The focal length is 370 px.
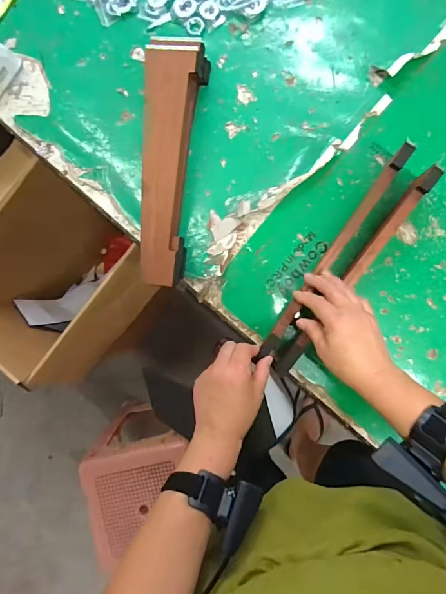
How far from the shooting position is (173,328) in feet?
4.771

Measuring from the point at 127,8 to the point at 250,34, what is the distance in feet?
0.700

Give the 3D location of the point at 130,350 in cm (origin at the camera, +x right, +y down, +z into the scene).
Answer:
(-36.6, 21.3, 145.7)

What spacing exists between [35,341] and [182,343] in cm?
60.4

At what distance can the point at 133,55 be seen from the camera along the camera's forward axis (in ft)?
2.028

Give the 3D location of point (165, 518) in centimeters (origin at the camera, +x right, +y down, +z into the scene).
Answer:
(-5.4, 20.9, 34.7)

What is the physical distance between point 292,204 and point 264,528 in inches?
17.36

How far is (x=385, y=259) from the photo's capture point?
1.848 ft

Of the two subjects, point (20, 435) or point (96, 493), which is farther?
point (20, 435)

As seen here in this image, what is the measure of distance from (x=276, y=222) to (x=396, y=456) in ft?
1.191

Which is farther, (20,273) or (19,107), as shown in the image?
(20,273)

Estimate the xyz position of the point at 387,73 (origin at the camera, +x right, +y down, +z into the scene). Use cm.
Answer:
(25.1, -34.1, 56.2)

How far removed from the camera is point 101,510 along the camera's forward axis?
0.827 metres

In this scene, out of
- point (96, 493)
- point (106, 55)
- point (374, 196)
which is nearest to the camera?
point (374, 196)

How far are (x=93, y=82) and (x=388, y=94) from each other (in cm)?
48.3

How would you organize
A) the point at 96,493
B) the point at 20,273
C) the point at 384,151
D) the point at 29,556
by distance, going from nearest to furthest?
the point at 384,151 → the point at 96,493 → the point at 20,273 → the point at 29,556

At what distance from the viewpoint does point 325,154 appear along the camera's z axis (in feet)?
1.833

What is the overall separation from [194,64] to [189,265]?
0.974 ft

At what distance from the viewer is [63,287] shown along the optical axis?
115.6 cm

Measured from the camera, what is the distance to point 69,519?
135.9 cm

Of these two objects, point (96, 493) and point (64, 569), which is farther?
point (64, 569)

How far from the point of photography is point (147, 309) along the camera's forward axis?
1.445 meters

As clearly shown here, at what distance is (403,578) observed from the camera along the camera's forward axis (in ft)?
0.870
